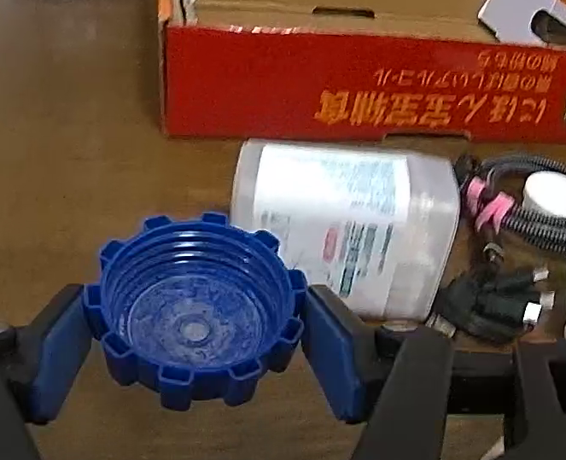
**Question:** Which is closest to the camera between the blue cap near (195,310) and the point at (531,176)? Format: JSON
**Answer:** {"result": "blue cap near (195,310)"}

**Question:** For the point at (478,1) and the point at (154,147), how much farther from the camera is the first, in centimeters? Format: JSON
**Answer:** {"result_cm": 21.7}

**Question:** What is the depth value of the point at (430,67), in centimeters? Format: JSON
**Answer:** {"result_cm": 35.3}

